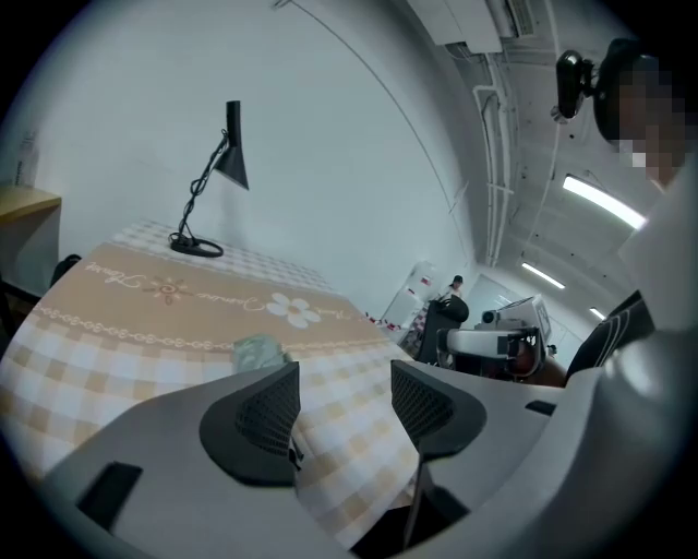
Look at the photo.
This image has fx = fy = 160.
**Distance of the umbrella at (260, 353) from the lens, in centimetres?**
22.0 cm

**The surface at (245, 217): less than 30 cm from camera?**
no

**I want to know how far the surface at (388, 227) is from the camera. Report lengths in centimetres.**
142.1 cm

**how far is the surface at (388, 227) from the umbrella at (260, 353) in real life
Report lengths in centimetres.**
142.4 cm

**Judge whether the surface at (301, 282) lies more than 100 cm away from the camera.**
no

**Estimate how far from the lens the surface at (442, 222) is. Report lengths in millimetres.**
1954 mm

